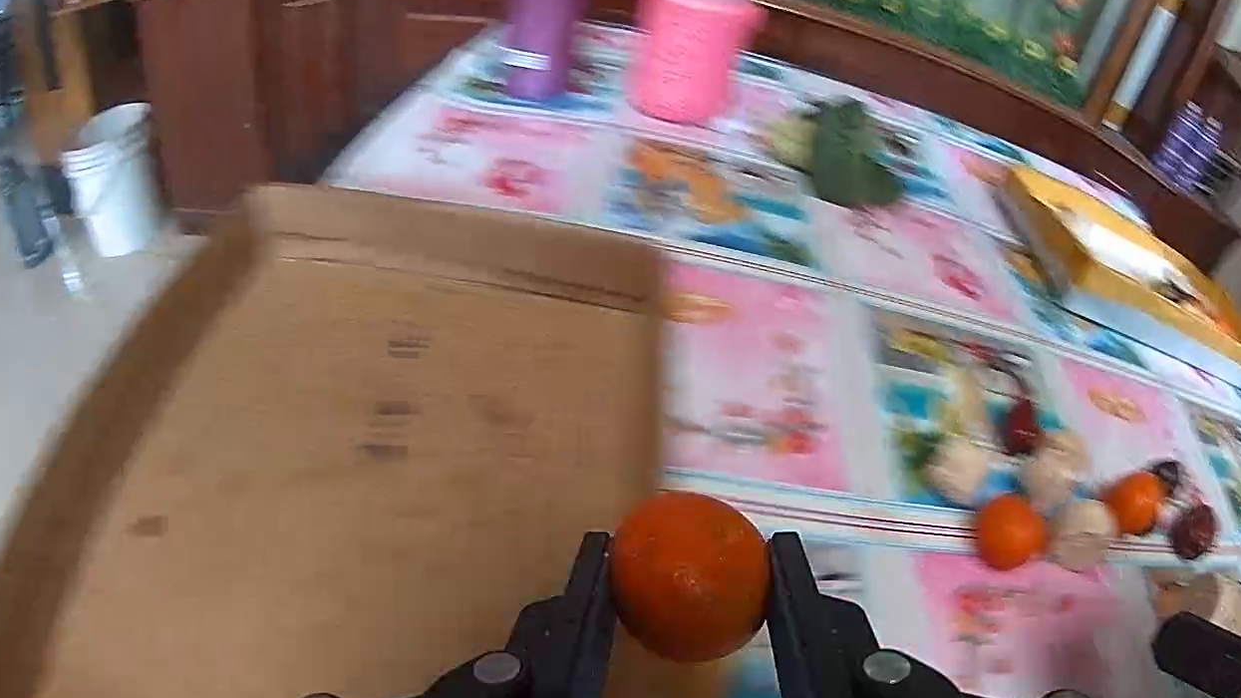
If a spotlight crossed the photo starting at the right edge, would it light the shallow cardboard tray at pixel (365,435) after or before lighting the centre?
=> after
With the camera held level facing north, which way from centre lies the shallow cardboard tray at pixel (365,435), east or west?
=> west
